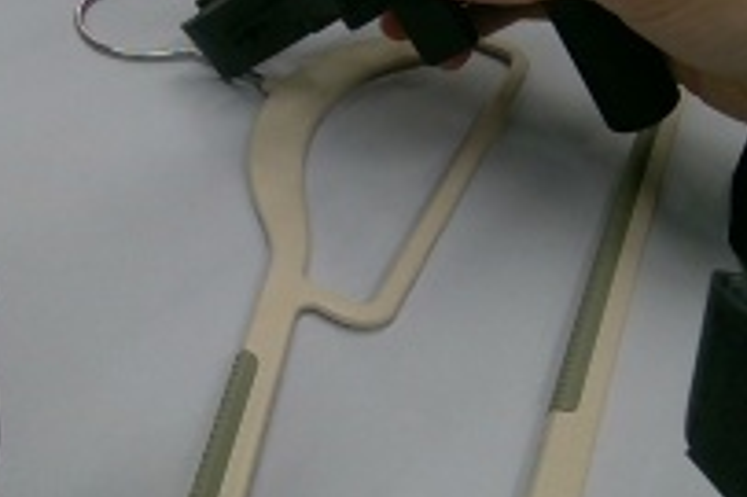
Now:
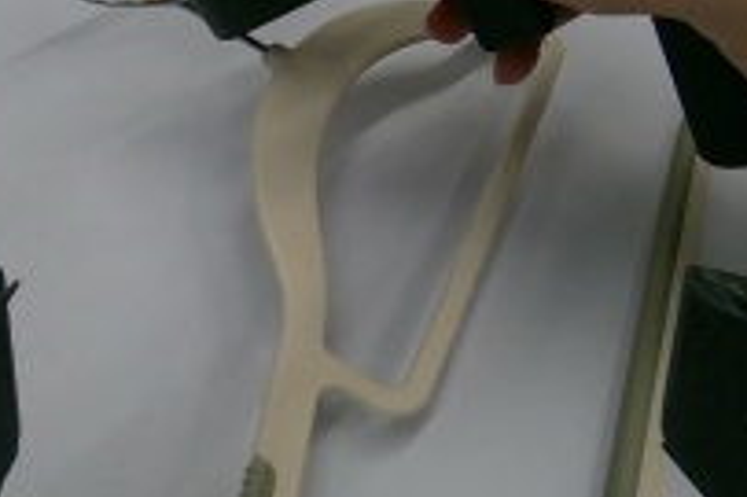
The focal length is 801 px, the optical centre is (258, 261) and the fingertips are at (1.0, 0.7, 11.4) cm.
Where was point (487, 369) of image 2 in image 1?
[453, 287]
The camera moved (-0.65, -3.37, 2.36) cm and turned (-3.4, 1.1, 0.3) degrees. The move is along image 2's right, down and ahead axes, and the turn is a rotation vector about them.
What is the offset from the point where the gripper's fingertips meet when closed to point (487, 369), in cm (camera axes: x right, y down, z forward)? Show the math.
Match in image 1: (453, 287)
Lens distortion: small
Corrected for the turn = (453, 287) rotated by (3.4, -1.1, -0.3) degrees = (437, 238)
Shift in y = 238 − 369 = -131 px
Pixels from centre = 238 − 261 = -23 px
Depth = (focal length × move down − pixels from centre × move ahead) ÷ shift = (801 × (-3.37) − (-23) × 2.36) ÷ (-131) = (-2699.37 − (-54.28)) ÷ (-131) = -2645.09 ÷ (-131) = 20.2 cm
Right of the camera = (x − centre x) × depth ÷ focal length = (487 − 258) × 20.2 ÷ 801 = 5.8 cm
Down from the camera = (y − centre y) × depth ÷ focal length = (369 − 261) × 20.2 ÷ 801 = 2.7 cm
From the fingertips = (right, down, depth) − fingertips = (5.8, 2.7, 20.2) − (1.0, 0.7, 11.4) = (4.8, 2.0, 8.8) cm
Is that point where the fingertips would close? no
